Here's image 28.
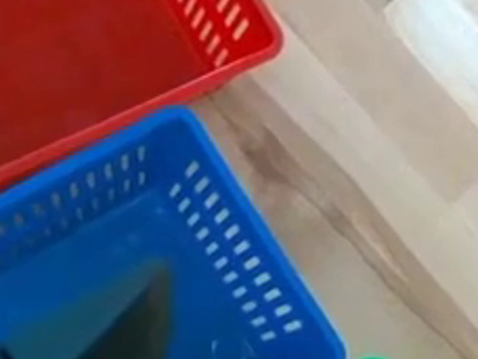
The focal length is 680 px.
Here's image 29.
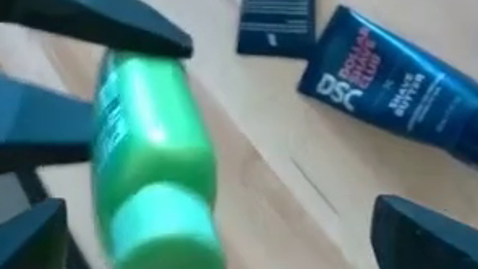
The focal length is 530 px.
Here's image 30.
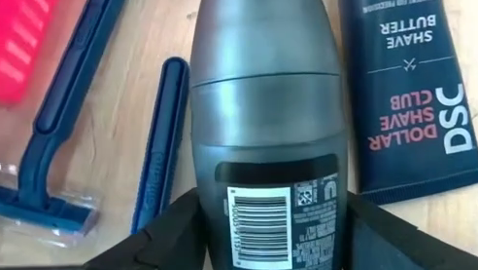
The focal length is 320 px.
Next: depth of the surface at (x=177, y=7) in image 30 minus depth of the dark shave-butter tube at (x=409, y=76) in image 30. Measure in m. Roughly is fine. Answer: by 0.02 metres
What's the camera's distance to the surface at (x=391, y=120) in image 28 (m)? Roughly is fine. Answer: Looks like 0.34 metres.
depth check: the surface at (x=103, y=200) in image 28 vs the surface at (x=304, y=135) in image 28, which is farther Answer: The surface at (x=304, y=135) in image 28 is further away.
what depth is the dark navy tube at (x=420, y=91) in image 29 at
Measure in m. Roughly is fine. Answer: I'd estimate 0.23 metres.
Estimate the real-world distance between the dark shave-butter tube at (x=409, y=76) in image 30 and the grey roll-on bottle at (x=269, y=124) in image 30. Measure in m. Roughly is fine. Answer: I get 0.06 metres.
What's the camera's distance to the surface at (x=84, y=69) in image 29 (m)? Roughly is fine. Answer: 0.35 metres from the camera.
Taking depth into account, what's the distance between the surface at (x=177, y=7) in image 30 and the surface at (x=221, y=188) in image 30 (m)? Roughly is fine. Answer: That's roughly 0.08 metres.
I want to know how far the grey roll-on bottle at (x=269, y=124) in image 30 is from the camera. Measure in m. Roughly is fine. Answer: Close to 0.07 metres.
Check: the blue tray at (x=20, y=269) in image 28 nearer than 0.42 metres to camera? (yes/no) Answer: Yes.
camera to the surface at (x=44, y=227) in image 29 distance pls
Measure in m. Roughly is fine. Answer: Somewhere near 0.09 metres.
